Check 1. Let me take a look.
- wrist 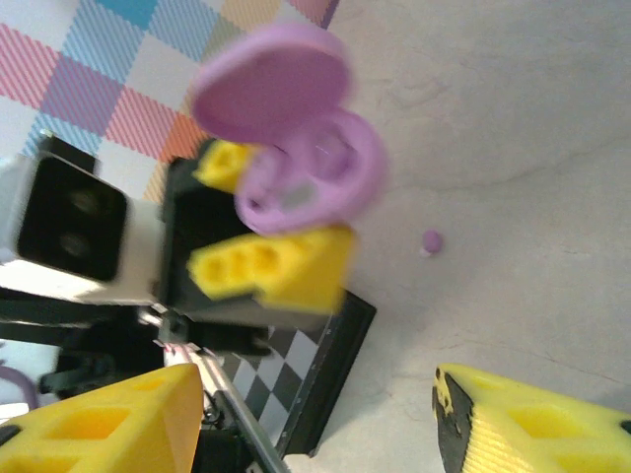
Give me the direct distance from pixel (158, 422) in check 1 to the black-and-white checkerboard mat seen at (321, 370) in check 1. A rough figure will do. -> approximately 34 cm
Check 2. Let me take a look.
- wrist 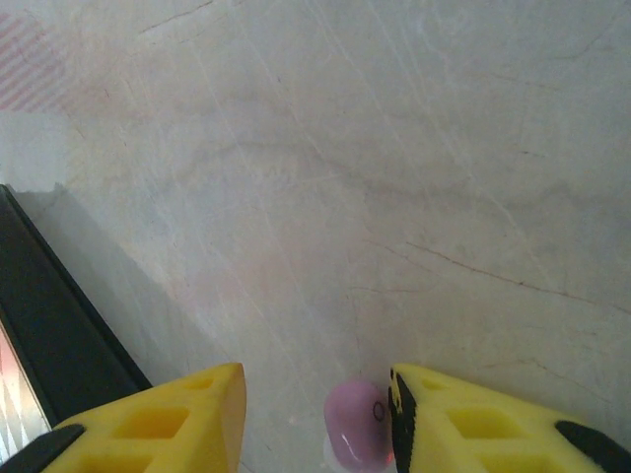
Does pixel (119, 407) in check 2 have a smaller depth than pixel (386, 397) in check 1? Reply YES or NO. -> YES
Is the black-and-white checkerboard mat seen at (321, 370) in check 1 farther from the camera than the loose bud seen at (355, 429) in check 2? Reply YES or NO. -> YES
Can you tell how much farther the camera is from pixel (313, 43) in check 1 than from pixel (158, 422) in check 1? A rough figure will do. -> approximately 4 cm
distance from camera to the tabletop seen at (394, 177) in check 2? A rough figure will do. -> approximately 9 cm
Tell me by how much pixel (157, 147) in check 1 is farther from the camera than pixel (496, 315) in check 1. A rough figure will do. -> approximately 33 cm
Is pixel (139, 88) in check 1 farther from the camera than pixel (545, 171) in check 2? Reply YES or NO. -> YES
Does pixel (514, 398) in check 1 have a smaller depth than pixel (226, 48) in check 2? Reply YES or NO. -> YES
